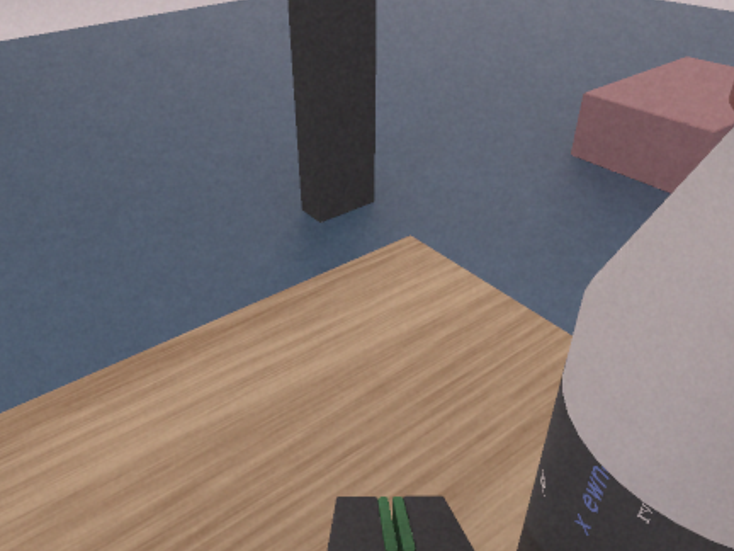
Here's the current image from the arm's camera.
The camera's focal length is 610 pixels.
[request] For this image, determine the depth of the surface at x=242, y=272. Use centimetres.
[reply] About 167.8 cm.
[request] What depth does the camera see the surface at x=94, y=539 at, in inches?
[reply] About 7.1 in.
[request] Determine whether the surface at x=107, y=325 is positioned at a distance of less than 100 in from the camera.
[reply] Yep.
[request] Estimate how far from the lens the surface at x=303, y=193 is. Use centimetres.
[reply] About 190.8 cm.
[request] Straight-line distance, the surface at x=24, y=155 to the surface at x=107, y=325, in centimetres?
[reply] About 124.2 cm.
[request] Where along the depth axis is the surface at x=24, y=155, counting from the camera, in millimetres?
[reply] About 2324 mm.
